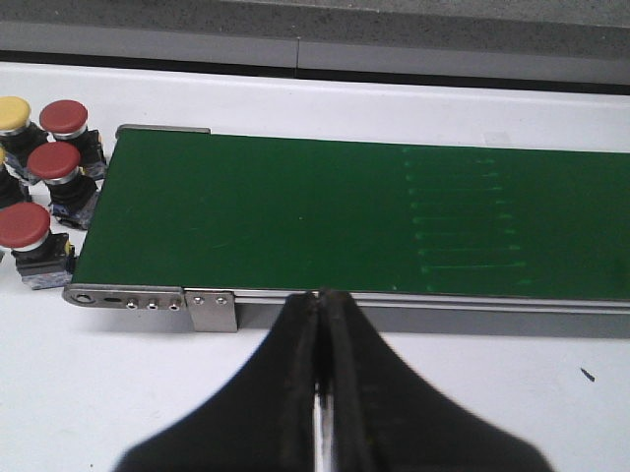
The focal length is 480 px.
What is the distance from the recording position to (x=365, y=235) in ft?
1.21

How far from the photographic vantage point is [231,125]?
52.1cm

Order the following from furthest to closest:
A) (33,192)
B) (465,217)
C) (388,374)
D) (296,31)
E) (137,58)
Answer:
1. (137,58)
2. (296,31)
3. (33,192)
4. (465,217)
5. (388,374)

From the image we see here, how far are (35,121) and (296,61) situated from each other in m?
0.28

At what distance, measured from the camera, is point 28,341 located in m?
0.37

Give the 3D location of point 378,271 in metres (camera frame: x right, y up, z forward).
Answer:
(0.046, -0.042, 0.351)

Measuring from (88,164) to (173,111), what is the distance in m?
0.12

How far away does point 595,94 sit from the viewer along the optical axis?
0.60 metres

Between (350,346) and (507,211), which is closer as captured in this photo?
(350,346)

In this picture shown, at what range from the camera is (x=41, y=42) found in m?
0.54

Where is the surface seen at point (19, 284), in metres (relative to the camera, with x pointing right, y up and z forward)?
(-0.243, -0.058, 0.398)

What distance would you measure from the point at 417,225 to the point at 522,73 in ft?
1.03

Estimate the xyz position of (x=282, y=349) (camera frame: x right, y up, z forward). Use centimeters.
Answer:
(-0.6, -2.5, 8.9)

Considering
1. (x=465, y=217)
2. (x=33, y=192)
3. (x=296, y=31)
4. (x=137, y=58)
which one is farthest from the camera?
(x=137, y=58)

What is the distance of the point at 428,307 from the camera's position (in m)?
0.36

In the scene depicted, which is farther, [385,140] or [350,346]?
[385,140]

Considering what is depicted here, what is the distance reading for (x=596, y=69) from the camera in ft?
1.87

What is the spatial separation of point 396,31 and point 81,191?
1.159ft

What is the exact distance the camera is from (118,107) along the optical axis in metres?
0.52

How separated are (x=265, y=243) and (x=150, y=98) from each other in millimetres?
272

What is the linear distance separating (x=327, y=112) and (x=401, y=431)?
0.50 meters

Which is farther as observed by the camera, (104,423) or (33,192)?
(33,192)

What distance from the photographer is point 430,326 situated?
0.41 metres
